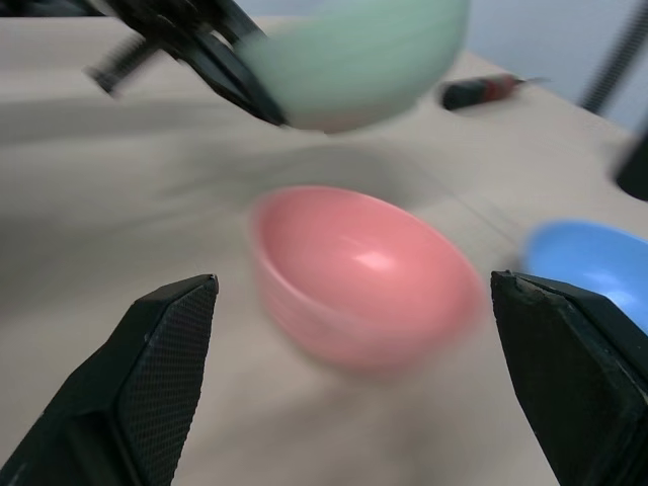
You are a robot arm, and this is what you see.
Nearer to camera: the point at (532, 318), or the point at (619, 161)?
point at (532, 318)
The point at (323, 383) vs the point at (194, 381), which is nearer the lens?
point at (194, 381)
Depth of the point at (337, 412) minus depth of the point at (154, 420)? [millimeters] Just the number.
141
For this image, determine the depth of the point at (176, 449). [millimeters] Just the number.
75
What's the as-the-crow-flies distance from the point at (154, 420) to the point at (194, 381)? [millimeters] Just the number.
20
